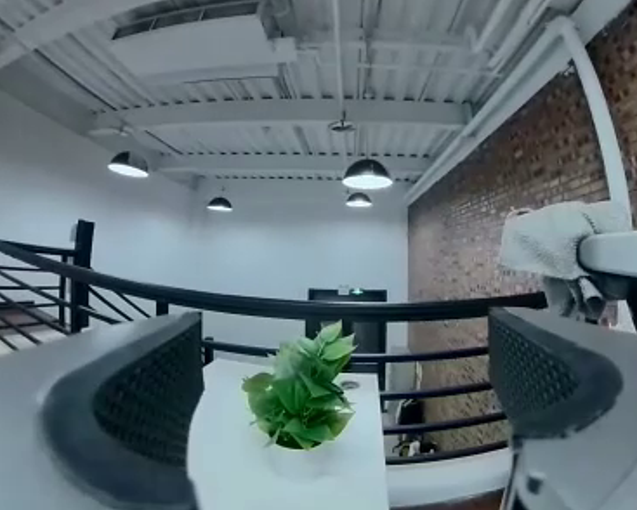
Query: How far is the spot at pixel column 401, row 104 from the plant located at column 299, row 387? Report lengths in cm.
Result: 314.6cm
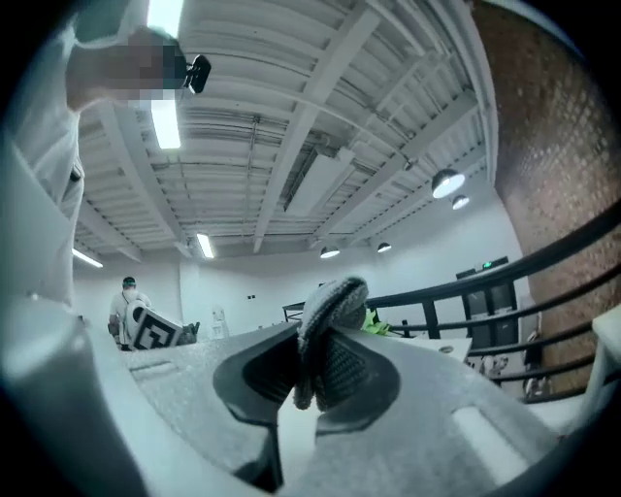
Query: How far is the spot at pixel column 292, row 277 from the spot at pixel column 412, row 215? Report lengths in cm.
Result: 506.0cm
